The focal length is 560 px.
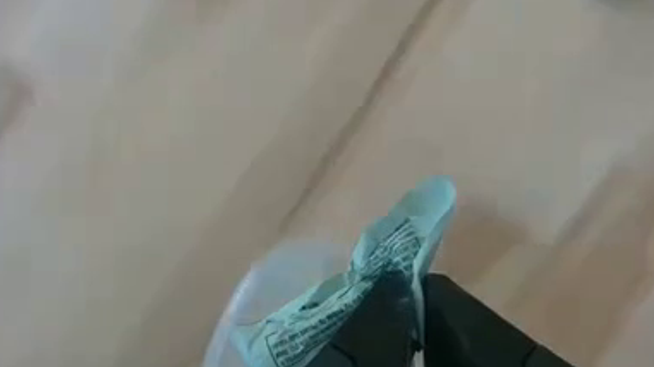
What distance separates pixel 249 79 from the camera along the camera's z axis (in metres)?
0.258

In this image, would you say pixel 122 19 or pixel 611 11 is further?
pixel 122 19

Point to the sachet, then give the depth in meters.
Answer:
[387,268], 0.108 meters

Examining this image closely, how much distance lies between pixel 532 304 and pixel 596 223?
0.140 ft

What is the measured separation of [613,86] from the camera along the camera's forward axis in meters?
0.223

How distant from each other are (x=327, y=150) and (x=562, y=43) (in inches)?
4.32

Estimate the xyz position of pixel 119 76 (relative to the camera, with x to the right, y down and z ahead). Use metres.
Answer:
(-0.098, -0.051, 0.272)

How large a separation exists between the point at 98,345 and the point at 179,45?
14.7 centimetres

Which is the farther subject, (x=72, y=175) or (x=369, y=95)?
(x=72, y=175)

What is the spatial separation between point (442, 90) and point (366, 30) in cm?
4.3

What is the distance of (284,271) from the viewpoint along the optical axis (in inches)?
9.87

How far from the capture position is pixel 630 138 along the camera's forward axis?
0.221 meters

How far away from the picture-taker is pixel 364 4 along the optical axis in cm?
24.7

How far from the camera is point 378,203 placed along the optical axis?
243 millimetres

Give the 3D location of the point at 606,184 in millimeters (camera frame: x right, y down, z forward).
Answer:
(116, 0, 222)

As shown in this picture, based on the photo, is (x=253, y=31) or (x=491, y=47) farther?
(x=253, y=31)

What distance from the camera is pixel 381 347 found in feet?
0.239

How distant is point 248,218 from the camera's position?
256mm
